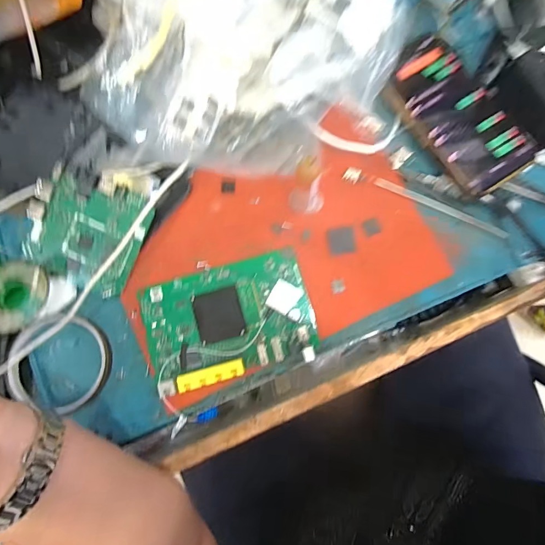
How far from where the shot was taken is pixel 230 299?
1.137 feet

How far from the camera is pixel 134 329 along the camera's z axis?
1.146 ft

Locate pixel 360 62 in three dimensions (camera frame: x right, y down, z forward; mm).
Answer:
(80, -192, 336)

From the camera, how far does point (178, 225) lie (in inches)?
14.07

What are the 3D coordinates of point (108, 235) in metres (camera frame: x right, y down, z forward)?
(-0.147, -0.033, 0.344)

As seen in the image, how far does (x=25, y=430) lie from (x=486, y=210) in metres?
0.396

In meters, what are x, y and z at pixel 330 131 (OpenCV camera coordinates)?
(0.055, -0.134, 0.351)

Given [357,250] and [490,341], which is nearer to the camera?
[357,250]

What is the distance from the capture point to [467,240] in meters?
0.342

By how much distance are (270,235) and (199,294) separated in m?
0.085

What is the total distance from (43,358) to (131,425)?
0.339 ft

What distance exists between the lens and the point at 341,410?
1.678 ft

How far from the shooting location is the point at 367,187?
0.350 m

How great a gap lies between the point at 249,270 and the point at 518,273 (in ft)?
0.912

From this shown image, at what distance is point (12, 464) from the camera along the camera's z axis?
22.0 centimetres

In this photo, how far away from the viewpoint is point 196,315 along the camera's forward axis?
1.126 ft

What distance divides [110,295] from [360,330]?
0.766ft

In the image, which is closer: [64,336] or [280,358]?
[280,358]

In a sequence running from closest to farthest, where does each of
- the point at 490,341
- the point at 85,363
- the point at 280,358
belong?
the point at 280,358 → the point at 85,363 → the point at 490,341

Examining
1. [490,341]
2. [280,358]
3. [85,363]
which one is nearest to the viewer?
[280,358]

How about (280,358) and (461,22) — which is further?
(461,22)

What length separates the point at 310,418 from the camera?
508mm

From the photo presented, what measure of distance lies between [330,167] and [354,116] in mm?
52
